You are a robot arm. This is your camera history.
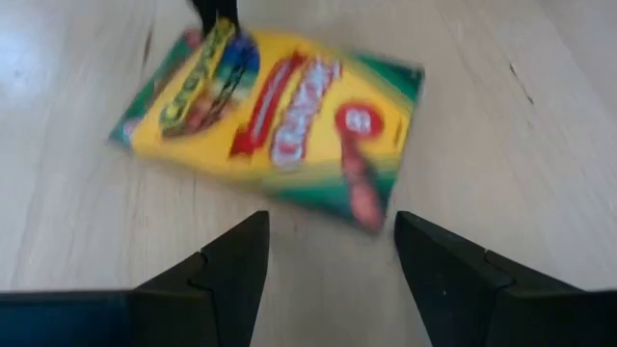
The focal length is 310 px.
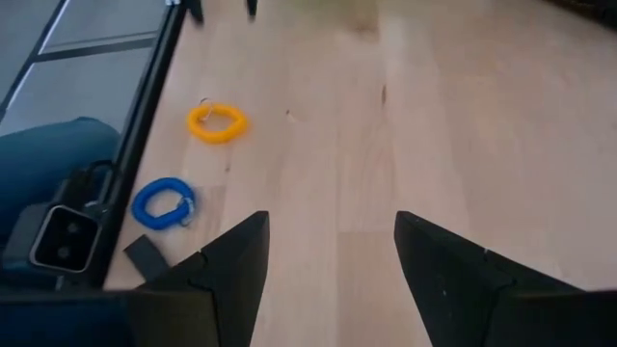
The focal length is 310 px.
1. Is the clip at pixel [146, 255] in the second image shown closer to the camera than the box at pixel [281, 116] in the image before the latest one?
No
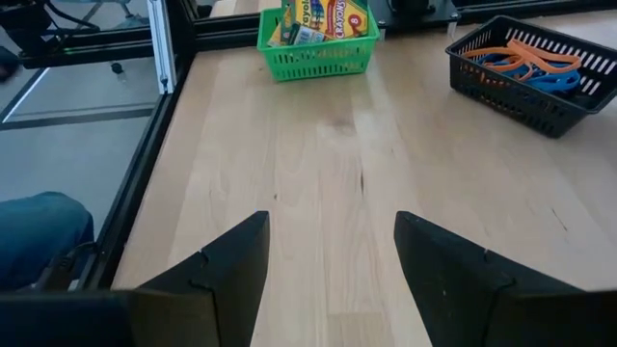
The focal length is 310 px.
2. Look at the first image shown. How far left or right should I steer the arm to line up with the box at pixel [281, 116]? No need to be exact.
Left 20 mm
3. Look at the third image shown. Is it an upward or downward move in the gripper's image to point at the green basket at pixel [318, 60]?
Up
